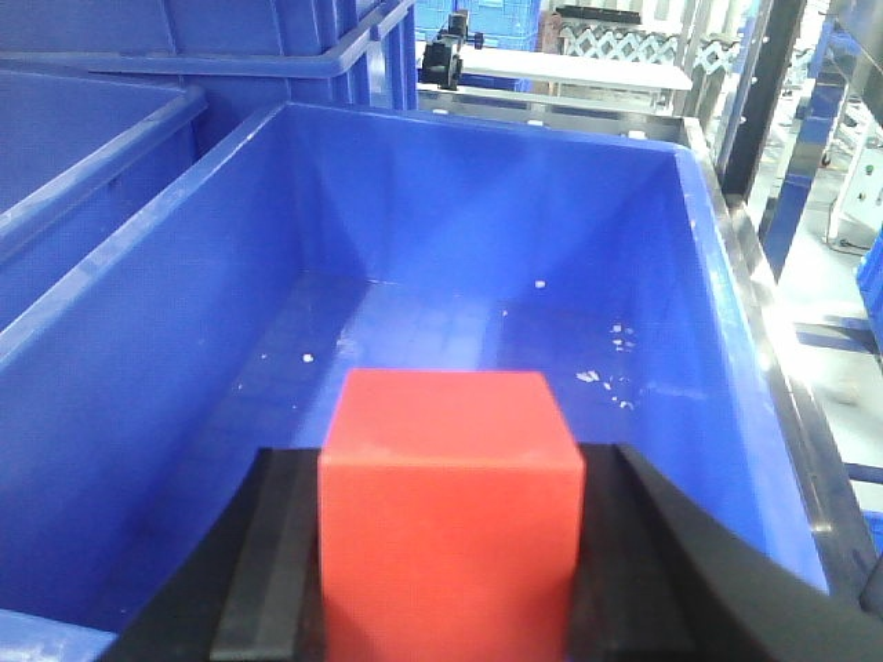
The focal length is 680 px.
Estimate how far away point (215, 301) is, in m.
0.485
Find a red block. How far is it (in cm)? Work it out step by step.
Position in the image: (451, 469)
Endpoints: (320, 515), (580, 515)
Size in the image = 580 - 320 = 260 px
Actual size ≈ 3.3 cm
Depth = focal length * actual size / size in the image = 680 * 3.3 / 260 = 8.6 cm
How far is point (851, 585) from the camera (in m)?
0.401
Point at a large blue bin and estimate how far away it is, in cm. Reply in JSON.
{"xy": [298, 261], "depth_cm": 64.1}
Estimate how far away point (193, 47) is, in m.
0.568
